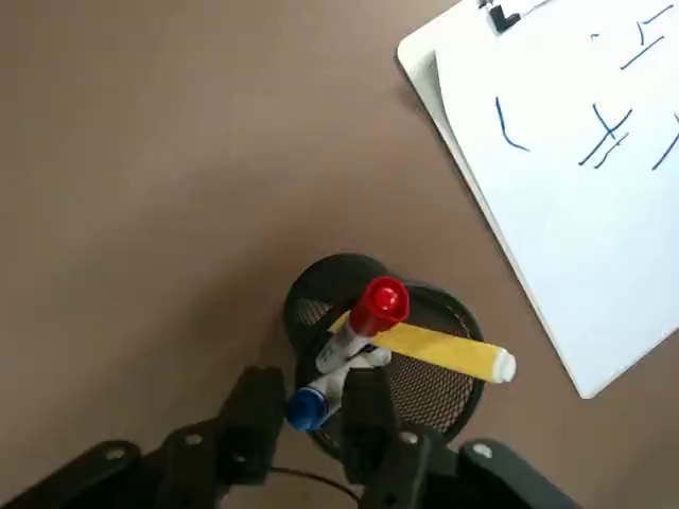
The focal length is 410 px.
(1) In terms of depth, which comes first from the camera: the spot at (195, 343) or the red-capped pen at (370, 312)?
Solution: red-capped pen at (370, 312)
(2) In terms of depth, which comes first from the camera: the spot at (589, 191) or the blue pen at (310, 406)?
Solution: blue pen at (310, 406)
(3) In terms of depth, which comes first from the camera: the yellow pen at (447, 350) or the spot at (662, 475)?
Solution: yellow pen at (447, 350)
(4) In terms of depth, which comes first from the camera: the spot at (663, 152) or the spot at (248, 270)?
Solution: spot at (248, 270)
